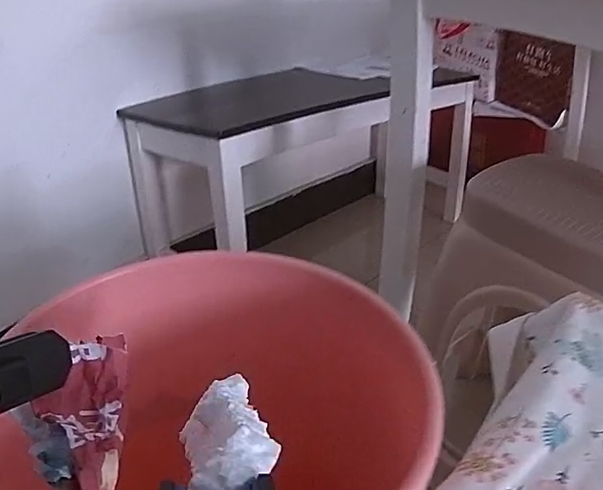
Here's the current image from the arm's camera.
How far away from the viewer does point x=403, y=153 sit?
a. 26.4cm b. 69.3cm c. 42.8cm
b
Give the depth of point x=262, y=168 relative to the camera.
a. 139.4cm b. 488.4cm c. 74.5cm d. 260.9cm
a
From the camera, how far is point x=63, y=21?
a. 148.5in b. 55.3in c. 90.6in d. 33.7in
d
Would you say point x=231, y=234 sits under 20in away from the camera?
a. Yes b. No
b
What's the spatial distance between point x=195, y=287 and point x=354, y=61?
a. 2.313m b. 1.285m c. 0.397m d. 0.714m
b
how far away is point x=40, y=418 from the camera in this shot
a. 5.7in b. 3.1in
a
